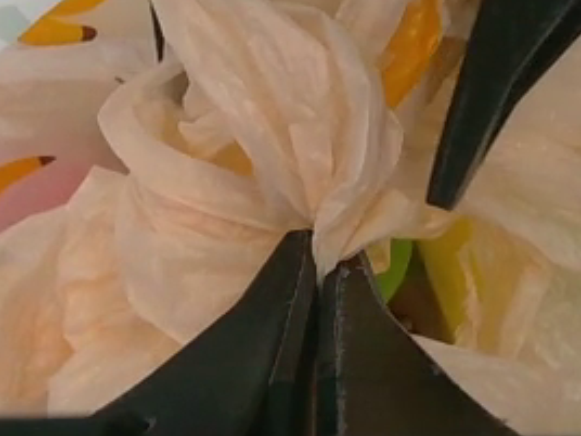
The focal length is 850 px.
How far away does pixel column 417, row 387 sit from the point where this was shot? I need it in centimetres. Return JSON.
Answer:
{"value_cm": 8.7}
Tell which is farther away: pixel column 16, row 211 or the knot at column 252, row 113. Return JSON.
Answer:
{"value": "pixel column 16, row 211"}
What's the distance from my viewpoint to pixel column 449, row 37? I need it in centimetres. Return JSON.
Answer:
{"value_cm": 16.3}
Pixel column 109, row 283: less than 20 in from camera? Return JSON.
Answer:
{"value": true}
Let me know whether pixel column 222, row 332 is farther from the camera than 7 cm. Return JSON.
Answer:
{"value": true}
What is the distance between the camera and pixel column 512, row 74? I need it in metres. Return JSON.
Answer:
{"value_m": 0.147}
